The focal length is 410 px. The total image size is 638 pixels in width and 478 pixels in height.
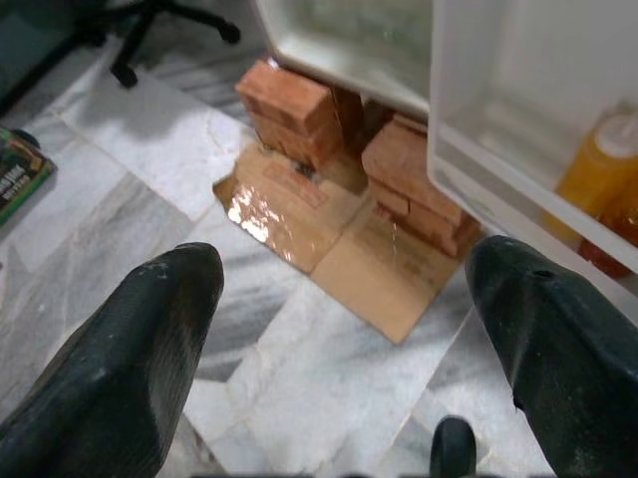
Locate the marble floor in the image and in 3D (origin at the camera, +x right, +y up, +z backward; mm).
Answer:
[328, 399], at (13, -288, -723)

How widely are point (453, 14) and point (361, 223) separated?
524mm

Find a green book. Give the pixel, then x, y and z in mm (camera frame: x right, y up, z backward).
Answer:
(15, 179), at (-820, 160, -1081)

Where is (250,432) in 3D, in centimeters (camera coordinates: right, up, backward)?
(-12.7, -35.1, -73.1)

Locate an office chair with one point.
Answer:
[134,42]

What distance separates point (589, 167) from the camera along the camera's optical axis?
384 millimetres

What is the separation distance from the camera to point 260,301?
83.8 centimetres

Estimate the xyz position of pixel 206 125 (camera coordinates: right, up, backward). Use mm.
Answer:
(-307, 304, -1086)

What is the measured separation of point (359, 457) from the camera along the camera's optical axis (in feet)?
2.200

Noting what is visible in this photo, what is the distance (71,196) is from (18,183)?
148 mm

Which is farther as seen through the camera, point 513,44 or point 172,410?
point 513,44

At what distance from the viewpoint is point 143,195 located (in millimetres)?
1034

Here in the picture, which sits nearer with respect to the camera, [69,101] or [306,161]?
[306,161]

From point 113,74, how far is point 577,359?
137.4cm

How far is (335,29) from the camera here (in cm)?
78.3

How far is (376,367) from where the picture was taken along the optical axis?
728 millimetres

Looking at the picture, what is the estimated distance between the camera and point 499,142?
1.631ft

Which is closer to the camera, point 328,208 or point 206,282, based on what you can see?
point 206,282

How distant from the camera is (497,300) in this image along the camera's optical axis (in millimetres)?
85

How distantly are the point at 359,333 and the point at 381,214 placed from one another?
253mm
